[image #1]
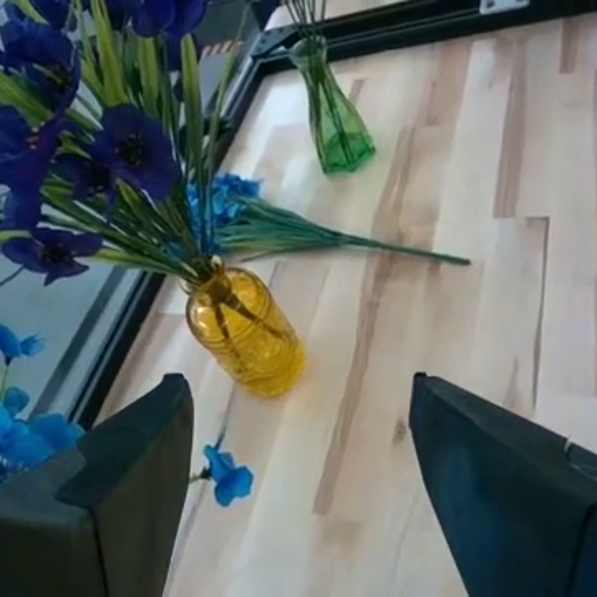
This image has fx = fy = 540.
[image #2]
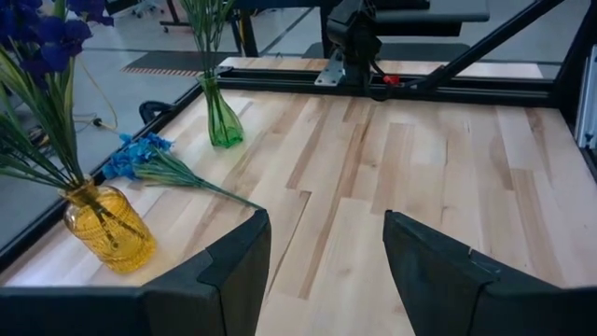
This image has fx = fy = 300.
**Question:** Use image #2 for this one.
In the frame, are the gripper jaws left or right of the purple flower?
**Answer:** right

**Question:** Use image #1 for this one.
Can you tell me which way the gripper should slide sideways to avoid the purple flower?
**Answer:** right

